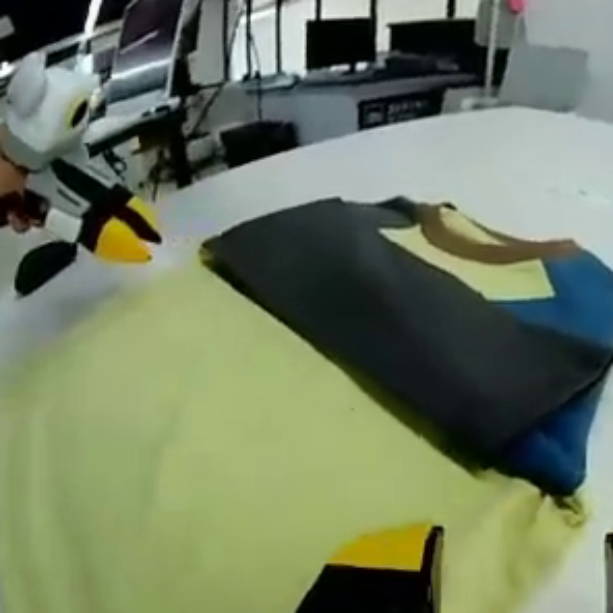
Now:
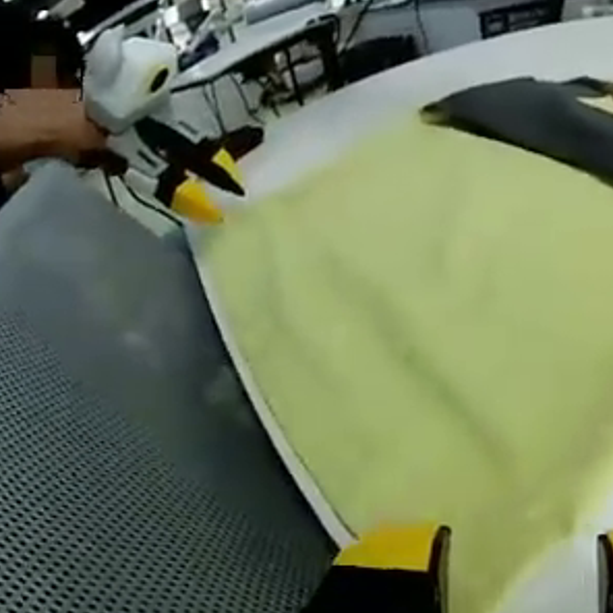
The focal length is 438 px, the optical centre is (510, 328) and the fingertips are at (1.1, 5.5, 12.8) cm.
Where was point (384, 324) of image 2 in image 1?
[89, 592]
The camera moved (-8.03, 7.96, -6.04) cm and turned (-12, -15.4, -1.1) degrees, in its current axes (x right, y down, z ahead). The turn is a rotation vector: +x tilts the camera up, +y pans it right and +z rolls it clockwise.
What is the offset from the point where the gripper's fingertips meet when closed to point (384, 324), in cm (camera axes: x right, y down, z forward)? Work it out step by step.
Same point in image 1: (89, 592)
Lens distortion: too large to triangulate
Depth by eye ~ 21.0 cm
Right of the camera ~ -6.2 cm
Down from the camera ~ -0.2 cm
From the fingertips = (right, down, depth) - fingertips = (-6.2, -0.2, 21.0) - (1.1, 5.5, 12.8) = (-7.3, -5.7, 8.2) cm
If I closed now, would that point be between the fingertips? no
